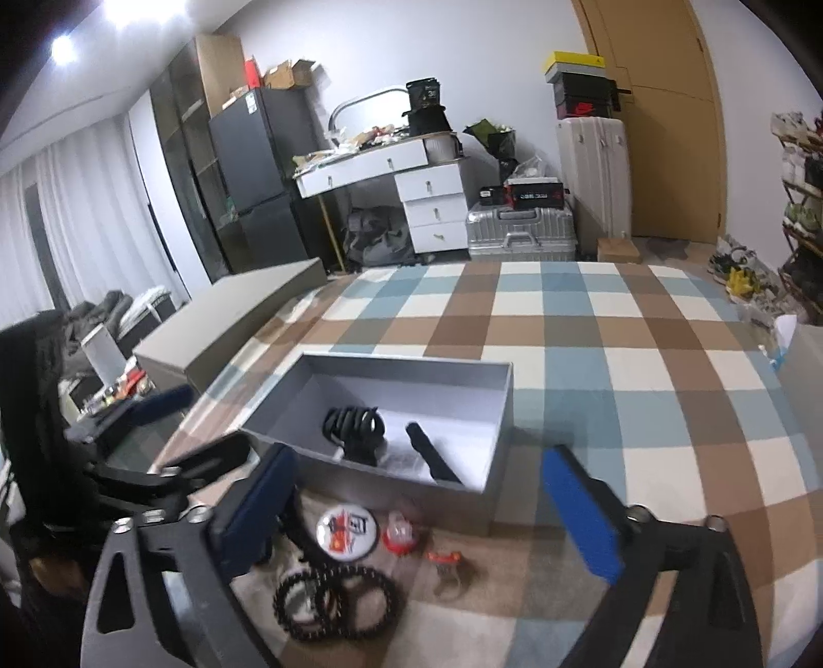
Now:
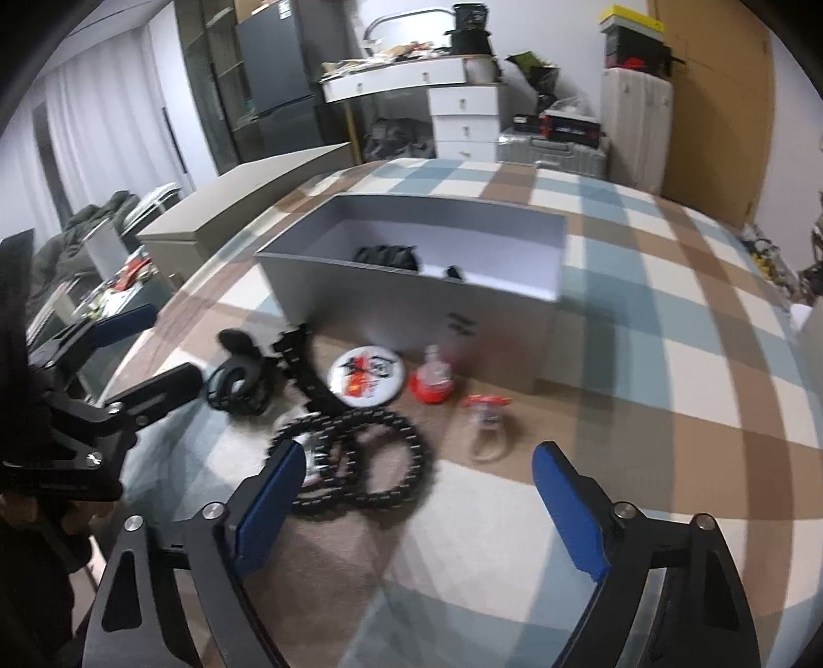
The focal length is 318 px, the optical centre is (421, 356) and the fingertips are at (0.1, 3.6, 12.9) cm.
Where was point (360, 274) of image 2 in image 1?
[331, 465]
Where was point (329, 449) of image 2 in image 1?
[322, 597]
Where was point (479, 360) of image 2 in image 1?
[439, 515]
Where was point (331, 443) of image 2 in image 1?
[323, 592]
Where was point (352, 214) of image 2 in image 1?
[321, 370]
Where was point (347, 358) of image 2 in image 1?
[330, 517]
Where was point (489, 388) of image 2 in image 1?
[449, 537]
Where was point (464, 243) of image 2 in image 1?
[421, 394]
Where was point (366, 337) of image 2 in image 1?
[343, 497]
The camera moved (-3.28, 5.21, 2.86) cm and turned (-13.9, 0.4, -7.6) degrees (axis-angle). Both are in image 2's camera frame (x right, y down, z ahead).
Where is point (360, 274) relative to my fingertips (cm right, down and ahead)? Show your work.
Match in image 1: (331, 465)
Lens distortion: too large to triangulate
Estimated depth ≈ 15.3 cm
Right of the camera ≈ -3.0 cm
Down from the camera ≈ -4.1 cm
Offset = (right, down, depth) - fingertips = (-3.0, -4.1, 15.3) - (0.1, 3.6, 12.9) = (-3.1, -7.7, 2.4) cm
Between the fingers? no
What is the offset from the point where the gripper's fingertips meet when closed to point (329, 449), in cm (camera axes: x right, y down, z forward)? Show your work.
Match in image 1: (322, 597)
Lens distortion: too large to triangulate
Estimated depth ≈ 14.1 cm
Right of the camera ≈ -4.3 cm
Down from the camera ≈ 4.4 cm
Offset = (right, down, depth) - fingertips = (-4.3, 4.4, 14.1) - (0.1, 3.6, 12.9) = (-4.4, 0.8, 1.2) cm
Between the fingers? maybe
